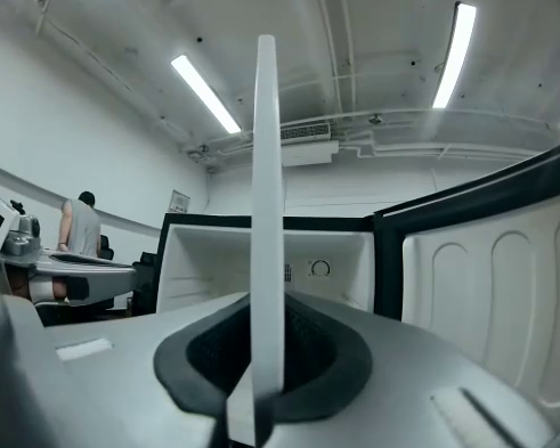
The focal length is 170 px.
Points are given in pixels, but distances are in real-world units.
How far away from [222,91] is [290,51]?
3.789ft

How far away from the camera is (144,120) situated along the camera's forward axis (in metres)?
2.12

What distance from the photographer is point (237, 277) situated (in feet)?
1.56

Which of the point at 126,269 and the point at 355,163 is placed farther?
the point at 355,163

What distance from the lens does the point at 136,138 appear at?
2054mm

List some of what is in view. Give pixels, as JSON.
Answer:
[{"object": "shelf", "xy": [267, 219]}]

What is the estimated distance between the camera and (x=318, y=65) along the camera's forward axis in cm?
166.2

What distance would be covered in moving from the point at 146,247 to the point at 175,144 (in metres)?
2.01

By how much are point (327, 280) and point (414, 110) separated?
2.60 meters

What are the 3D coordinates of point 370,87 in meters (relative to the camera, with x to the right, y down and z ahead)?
(1.361, -1.984, 1.949)

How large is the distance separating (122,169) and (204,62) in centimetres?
194.1

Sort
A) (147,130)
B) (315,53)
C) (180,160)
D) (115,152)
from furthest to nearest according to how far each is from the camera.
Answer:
(180,160)
(147,130)
(115,152)
(315,53)

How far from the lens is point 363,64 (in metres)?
1.63

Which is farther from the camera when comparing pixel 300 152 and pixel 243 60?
pixel 300 152

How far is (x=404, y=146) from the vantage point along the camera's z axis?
208.1cm

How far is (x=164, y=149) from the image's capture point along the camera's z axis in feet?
8.54

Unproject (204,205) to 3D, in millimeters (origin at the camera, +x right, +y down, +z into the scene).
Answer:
(-1704, -400, 3681)

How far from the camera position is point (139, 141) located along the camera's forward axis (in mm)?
2121
